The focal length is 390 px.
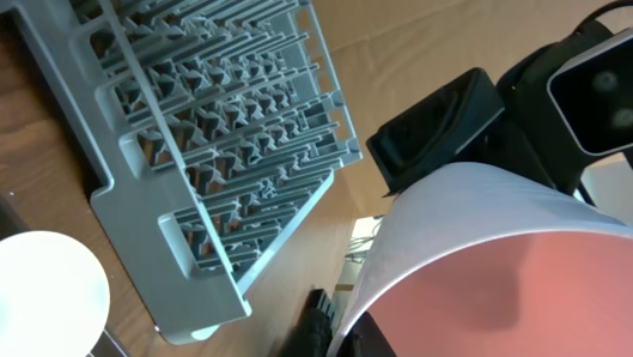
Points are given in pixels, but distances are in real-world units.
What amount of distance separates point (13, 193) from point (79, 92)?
8.7cm

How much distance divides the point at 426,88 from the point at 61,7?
2.166 feet

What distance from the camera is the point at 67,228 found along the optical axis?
317 millimetres

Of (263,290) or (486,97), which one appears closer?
(486,97)

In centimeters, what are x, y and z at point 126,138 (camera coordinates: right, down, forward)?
(-14.9, -3.1, 31.3)

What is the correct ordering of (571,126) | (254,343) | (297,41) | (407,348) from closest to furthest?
(407,348) < (571,126) < (254,343) < (297,41)

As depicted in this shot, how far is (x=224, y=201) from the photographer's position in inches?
17.99

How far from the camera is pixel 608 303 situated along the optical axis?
107 millimetres

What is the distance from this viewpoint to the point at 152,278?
0.346 m

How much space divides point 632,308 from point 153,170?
0.307 m

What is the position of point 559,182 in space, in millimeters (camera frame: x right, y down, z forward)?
(115, 2, 178)

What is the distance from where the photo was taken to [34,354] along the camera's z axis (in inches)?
7.75

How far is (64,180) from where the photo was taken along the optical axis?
32.5cm

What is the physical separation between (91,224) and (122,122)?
95 mm

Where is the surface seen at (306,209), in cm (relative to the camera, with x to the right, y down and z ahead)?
(-1.4, 4.6, 58.5)

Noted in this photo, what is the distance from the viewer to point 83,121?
31.4cm

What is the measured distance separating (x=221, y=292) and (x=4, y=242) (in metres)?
0.166

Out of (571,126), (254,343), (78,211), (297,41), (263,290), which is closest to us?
(571,126)

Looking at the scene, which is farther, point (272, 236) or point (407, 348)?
point (272, 236)

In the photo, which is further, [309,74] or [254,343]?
[309,74]

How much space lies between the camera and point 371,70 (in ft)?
2.677

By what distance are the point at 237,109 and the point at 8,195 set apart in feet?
0.997

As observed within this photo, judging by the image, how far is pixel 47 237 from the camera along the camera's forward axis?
21.7cm
